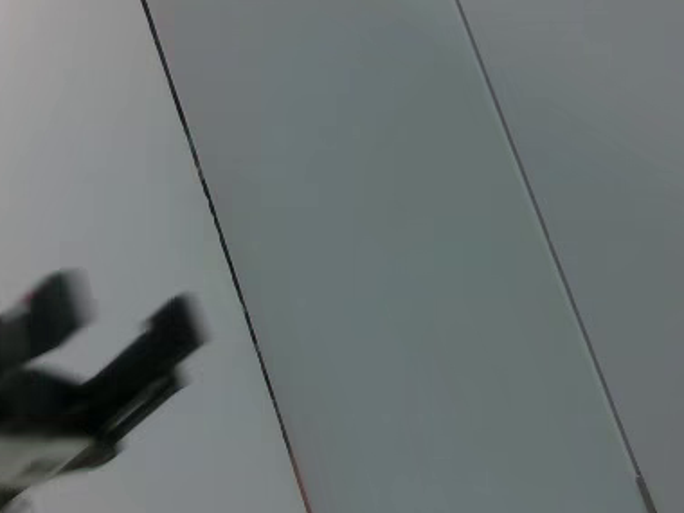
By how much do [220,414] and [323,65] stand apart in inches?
12.67

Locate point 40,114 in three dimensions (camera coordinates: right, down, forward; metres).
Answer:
(-0.262, -0.125, 0.995)

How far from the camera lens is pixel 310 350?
956 millimetres

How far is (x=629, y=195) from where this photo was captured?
638 mm

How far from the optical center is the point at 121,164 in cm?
101.9

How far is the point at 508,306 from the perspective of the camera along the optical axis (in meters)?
0.738

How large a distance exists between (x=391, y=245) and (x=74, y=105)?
13.87 inches

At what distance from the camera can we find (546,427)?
2.369 ft

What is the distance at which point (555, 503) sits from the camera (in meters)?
0.725

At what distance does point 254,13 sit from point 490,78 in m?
0.303

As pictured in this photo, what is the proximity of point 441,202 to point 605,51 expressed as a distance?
18.5cm

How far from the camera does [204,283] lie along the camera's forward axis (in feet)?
3.342

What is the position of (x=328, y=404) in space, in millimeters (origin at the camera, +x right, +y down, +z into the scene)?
(-12, 127, 942)

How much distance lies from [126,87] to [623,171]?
0.565 meters

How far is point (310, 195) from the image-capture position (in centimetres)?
92.5

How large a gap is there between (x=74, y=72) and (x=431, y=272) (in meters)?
0.421

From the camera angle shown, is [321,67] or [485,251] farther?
[321,67]

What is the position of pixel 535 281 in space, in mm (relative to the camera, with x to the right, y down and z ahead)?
(128, 17, 713)

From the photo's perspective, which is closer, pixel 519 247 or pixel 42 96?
pixel 519 247

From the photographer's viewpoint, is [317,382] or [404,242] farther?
[317,382]

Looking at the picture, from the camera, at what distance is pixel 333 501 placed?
0.954 metres
